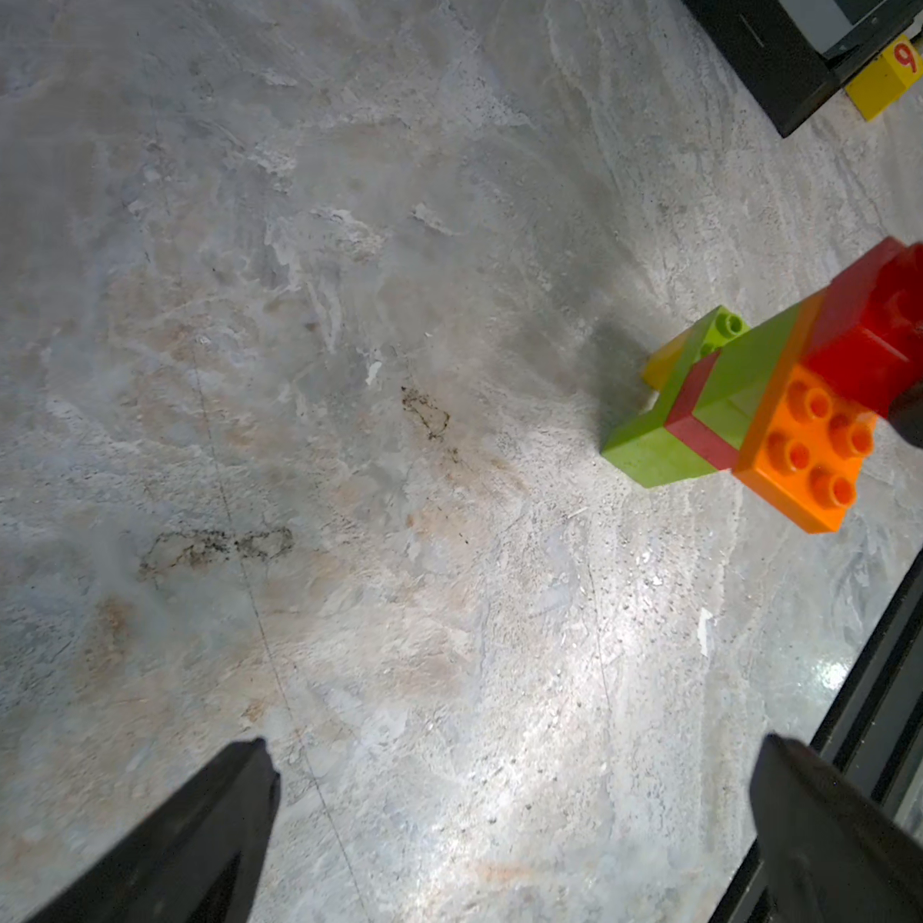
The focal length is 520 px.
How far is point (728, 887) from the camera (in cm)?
25.3
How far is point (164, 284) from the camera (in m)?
0.220
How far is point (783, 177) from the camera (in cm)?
33.0
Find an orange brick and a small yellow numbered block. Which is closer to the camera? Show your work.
Orange brick: pixel (808, 440), depth ≈ 15.2 cm
Small yellow numbered block: pixel (896, 68), depth ≈ 33.1 cm
Depths: 15.2 < 33.1
Closer to the camera: orange brick
